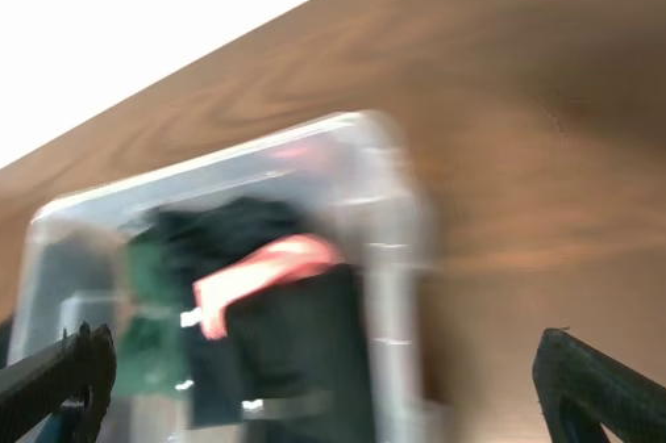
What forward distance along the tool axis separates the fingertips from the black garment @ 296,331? 15.4 cm
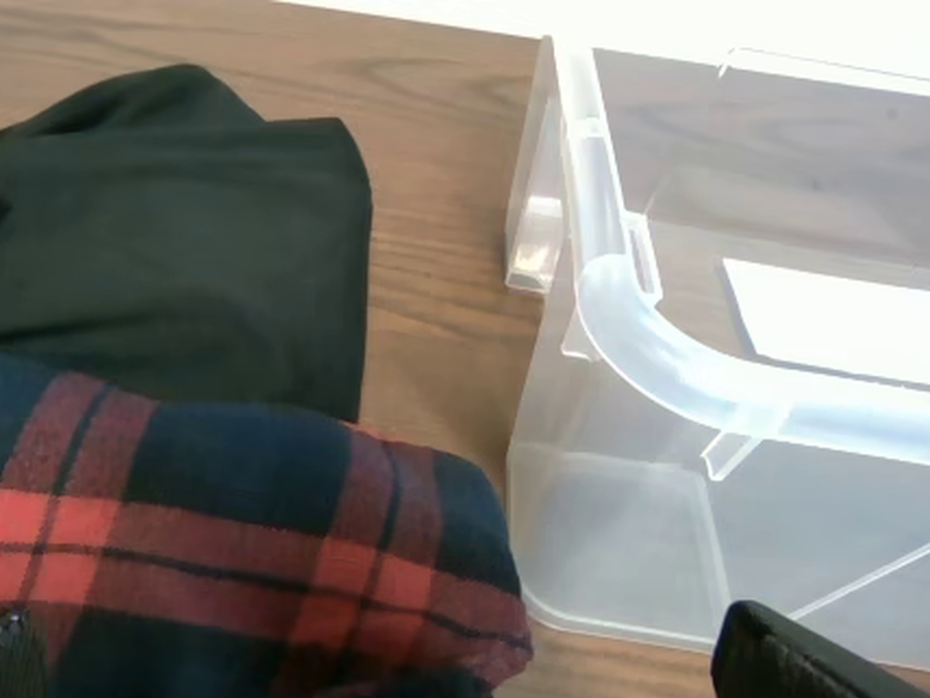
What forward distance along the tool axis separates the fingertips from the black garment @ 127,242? 17.7 cm
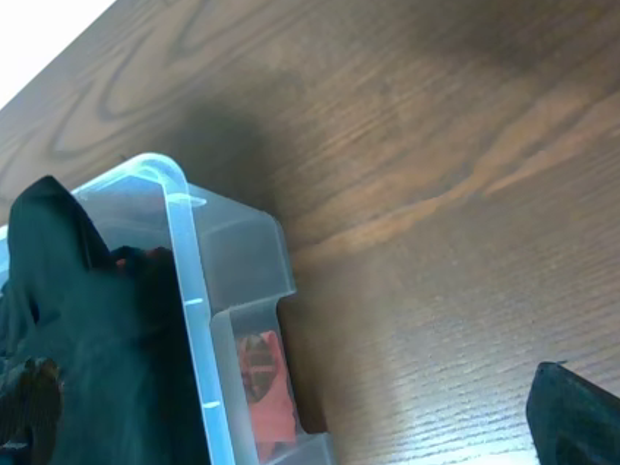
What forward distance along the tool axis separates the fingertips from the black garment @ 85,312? 13.3 cm
